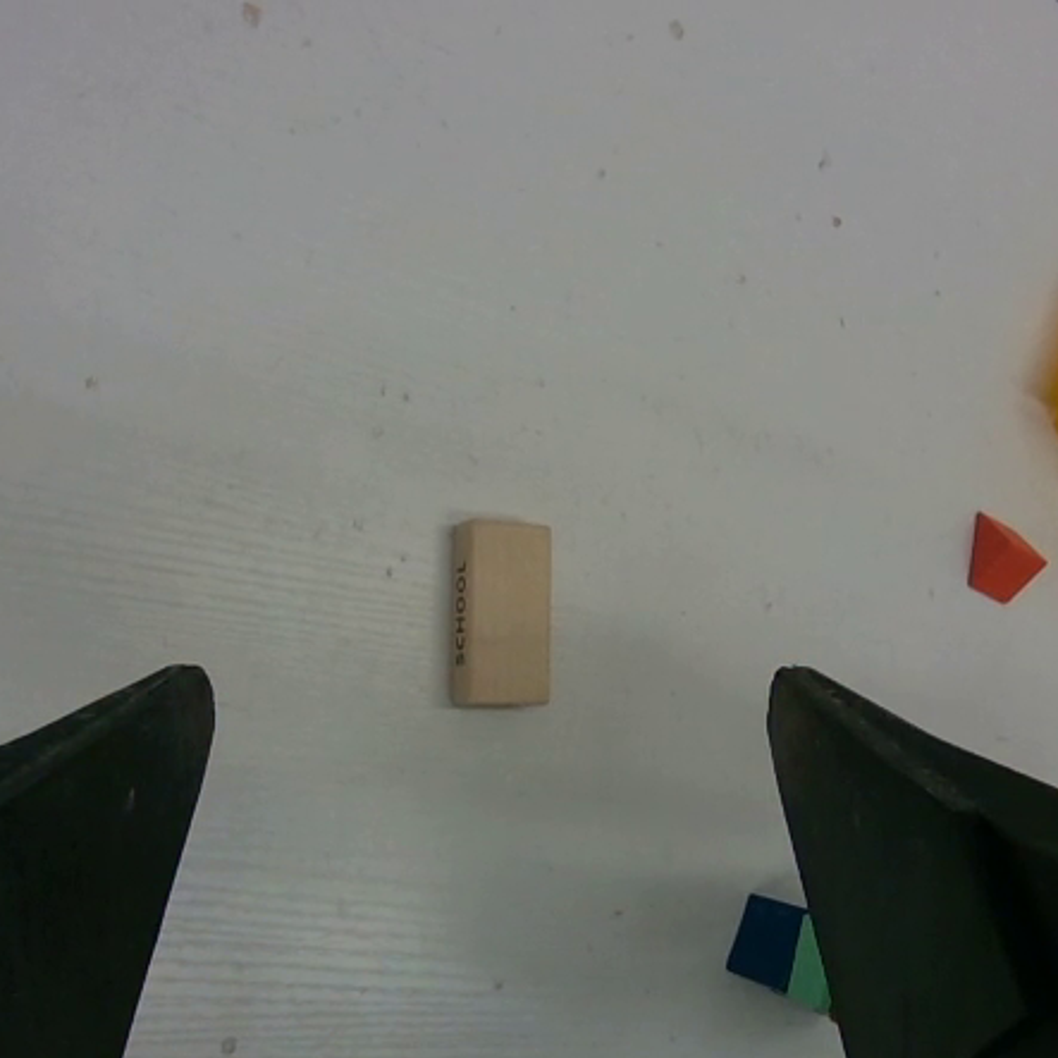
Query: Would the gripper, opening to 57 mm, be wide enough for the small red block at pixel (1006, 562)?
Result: Yes.
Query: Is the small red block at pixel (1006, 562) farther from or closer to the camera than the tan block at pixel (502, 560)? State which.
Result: farther
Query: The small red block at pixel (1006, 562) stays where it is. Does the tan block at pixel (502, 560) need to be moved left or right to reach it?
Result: right
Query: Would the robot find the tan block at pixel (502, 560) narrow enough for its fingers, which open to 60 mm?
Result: Yes.
